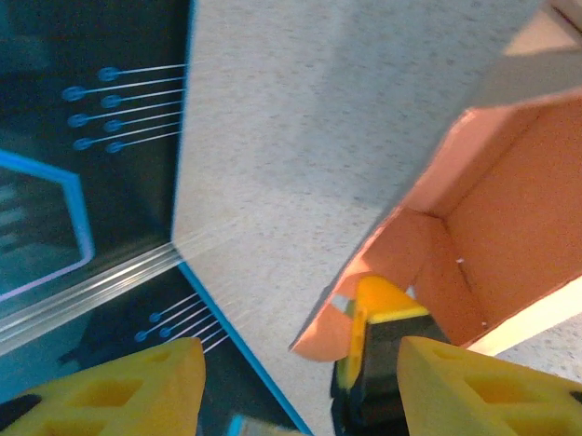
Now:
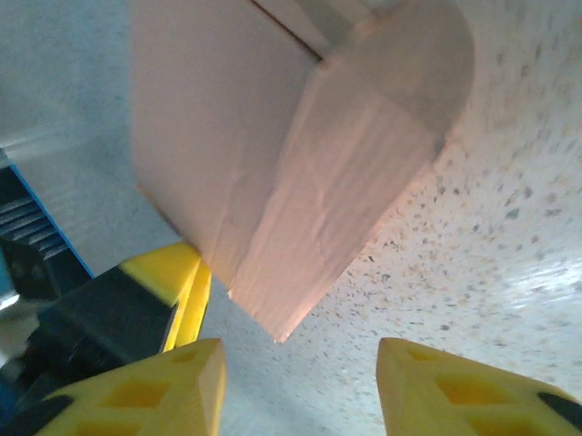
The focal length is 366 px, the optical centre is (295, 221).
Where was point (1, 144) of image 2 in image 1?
[179, 248]
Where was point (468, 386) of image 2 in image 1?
on the gripper
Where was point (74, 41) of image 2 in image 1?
[314, 158]
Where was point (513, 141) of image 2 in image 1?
out of view
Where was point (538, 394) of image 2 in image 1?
on the gripper
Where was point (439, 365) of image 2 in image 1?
on the gripper
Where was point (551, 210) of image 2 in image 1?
out of view
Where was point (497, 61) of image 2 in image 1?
out of view
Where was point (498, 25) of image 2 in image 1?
out of view
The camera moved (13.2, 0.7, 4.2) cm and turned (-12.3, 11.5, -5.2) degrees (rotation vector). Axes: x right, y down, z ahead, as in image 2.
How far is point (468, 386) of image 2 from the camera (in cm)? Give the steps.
Match in image 1: it moves with the camera, so can't triangulate
Depth by eye ≈ 7.1 cm
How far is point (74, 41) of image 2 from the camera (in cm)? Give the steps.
Match in image 1: (314, 158)
Lens distortion: small
With the camera's turn undone = (314, 158) rotated by (12.3, -11.5, 5.2) degrees = (249, 70)
Shift in x = 249 - 74 = 175 px
Pixels from centre = 249 - 295 = -46 px
Depth = (focal length × move right - pixels from centre × move ahead) / shift = (366 × 13.2 - (-46) × 4.2) / 175 = (4831.2 - (-193.2)) / 175 = 5024.4 / 175 = 28.7 cm
